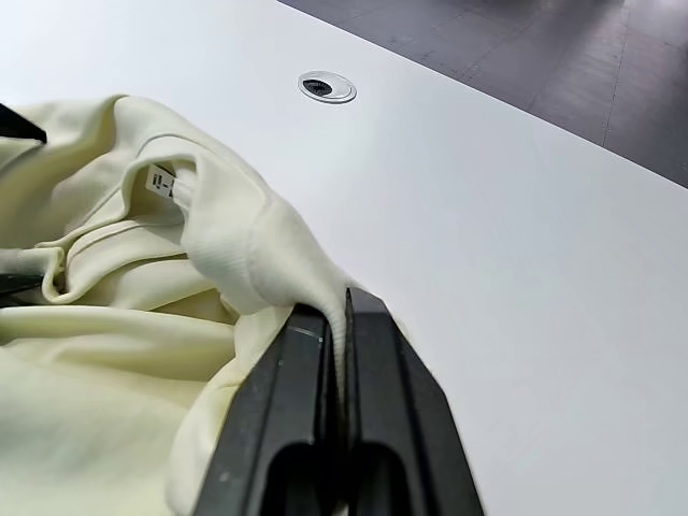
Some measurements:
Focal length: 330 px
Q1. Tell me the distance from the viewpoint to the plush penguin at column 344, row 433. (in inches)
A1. This image doesn't seem to have a plush penguin in it.

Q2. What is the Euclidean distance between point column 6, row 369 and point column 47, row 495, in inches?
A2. 1.8 inches

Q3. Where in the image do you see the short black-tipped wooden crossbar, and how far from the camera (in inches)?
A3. I can't spot any short black-tipped wooden crossbar.

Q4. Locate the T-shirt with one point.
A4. column 258, row 258

